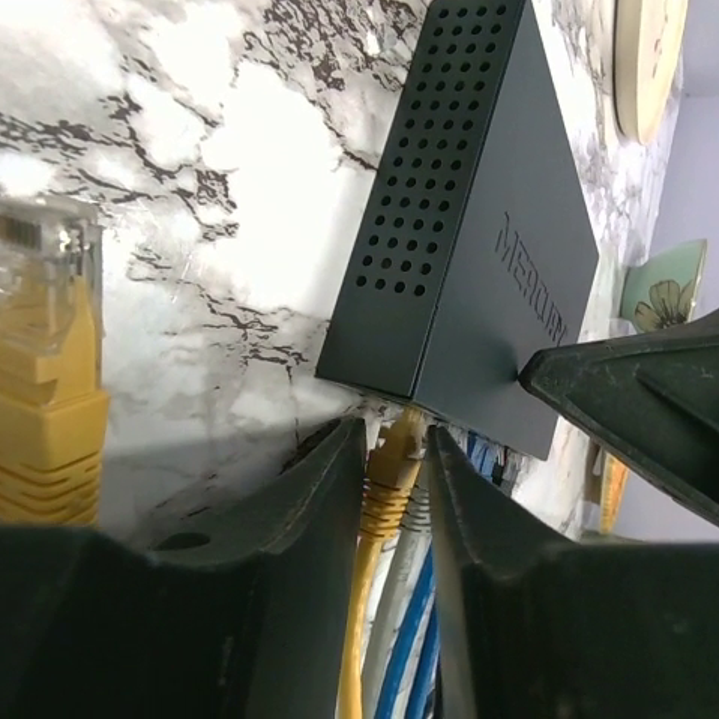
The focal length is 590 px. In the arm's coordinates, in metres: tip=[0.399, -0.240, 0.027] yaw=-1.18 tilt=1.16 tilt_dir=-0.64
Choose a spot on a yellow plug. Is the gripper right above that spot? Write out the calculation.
Yellow plug: pixel (36, 397)
Spot straight below the gripper: (387, 440)
Gap right in the image ≈ -0.080 m
Gap up in the image ≈ 0.045 m
Image right, in the arm's axes = (cos(yaw), sin(yaw)) = (cos(-1.18), sin(-1.18)) = (0.381, -0.925)
Image up, in the arm's axes = (-sin(yaw), cos(yaw)) = (0.925, 0.381)
Move = gap right * image right + gap up * image up = -0.080 * (0.381, -0.925) + 0.045 * (0.925, 0.381) = (0.011, 0.091) m
New position = tip + move = (0.399, -0.240) + (0.011, 0.091) = (0.410, -0.149) m
Length of the move = sqrt(0.011^2 + 0.091^2) = 0.092 m
Lined up (within 0.02 m)? 0.092 >= 0.02, so no
